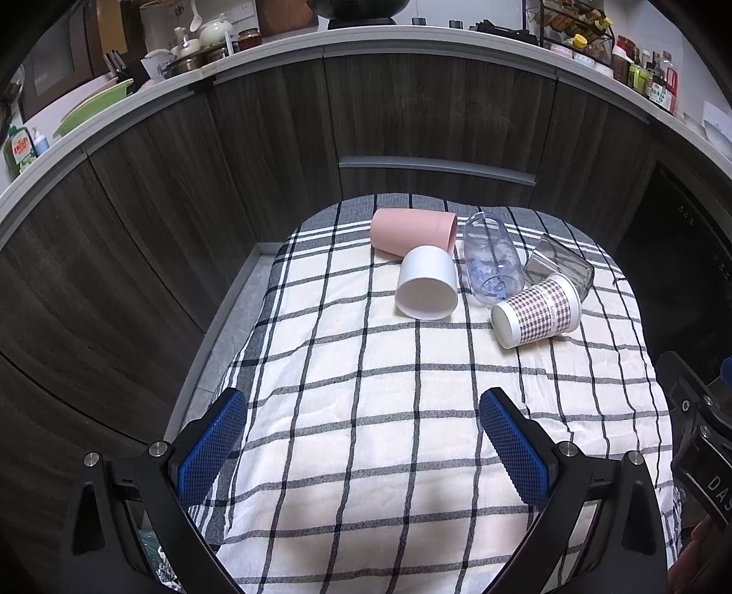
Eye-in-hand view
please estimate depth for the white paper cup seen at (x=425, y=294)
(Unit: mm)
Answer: 294 mm
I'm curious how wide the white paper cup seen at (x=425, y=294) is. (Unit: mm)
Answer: 63 mm
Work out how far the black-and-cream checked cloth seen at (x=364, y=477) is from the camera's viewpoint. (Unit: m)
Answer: 0.224 m
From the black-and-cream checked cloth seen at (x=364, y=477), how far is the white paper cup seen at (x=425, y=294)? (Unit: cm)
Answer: 19.4 cm
